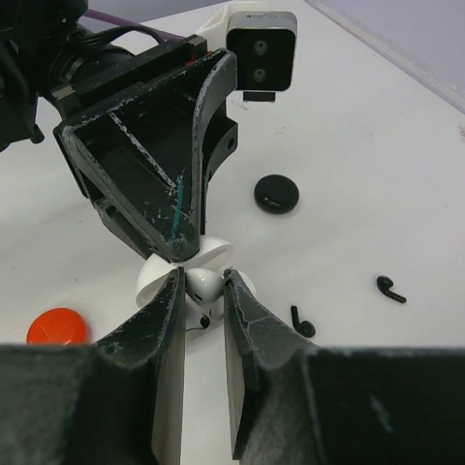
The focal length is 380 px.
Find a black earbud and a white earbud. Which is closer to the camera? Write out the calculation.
Black earbud: at (309, 328), depth ≈ 33.1 cm
White earbud: at (203, 283), depth ≈ 14.5 cm
Compare the depths: 14.5 < 33.1
Answer: white earbud
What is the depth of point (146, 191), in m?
0.16
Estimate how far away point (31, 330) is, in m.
0.31
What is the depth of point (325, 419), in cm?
3.2
